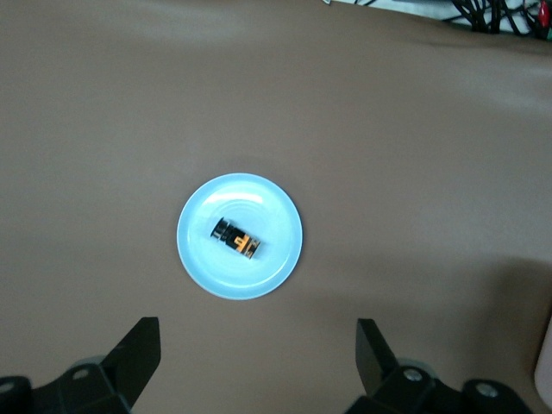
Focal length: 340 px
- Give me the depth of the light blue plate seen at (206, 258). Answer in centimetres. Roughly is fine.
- 51 centimetres
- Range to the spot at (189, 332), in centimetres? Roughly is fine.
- 51 centimetres
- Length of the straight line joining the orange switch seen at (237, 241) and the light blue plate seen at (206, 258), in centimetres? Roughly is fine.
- 7 centimetres
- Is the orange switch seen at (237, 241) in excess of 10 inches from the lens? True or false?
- true
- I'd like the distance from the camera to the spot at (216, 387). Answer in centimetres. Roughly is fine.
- 51 centimetres
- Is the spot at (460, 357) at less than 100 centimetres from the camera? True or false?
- true
